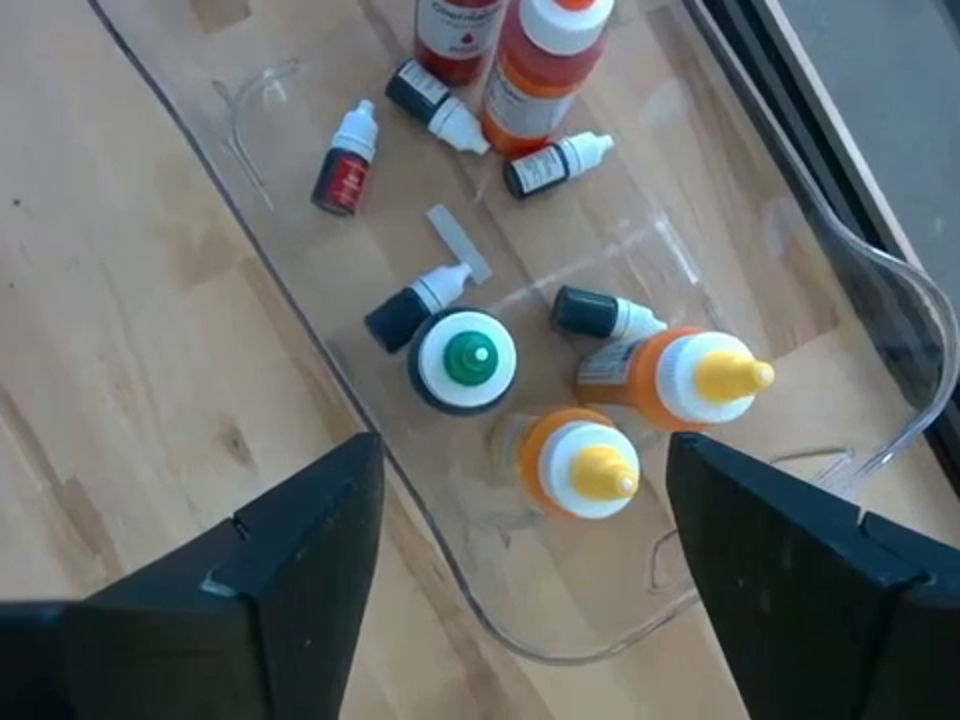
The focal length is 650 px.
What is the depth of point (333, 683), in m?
0.080
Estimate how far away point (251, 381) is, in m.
0.271
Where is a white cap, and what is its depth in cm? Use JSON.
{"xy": [355, 137], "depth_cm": 26.6}
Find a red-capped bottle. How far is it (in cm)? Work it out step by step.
Pixel: (537, 103)
Edge pixels: (494, 62), (578, 83)
Apparent size = sqrt((578 - 494)^2 + (83 - 62)^2) = 87 px
Real size ≈ 3.1 cm
Distance = focal length * real size / apparent size = 650 * 3.1 / 87 = 23.2 cm
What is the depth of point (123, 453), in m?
0.263
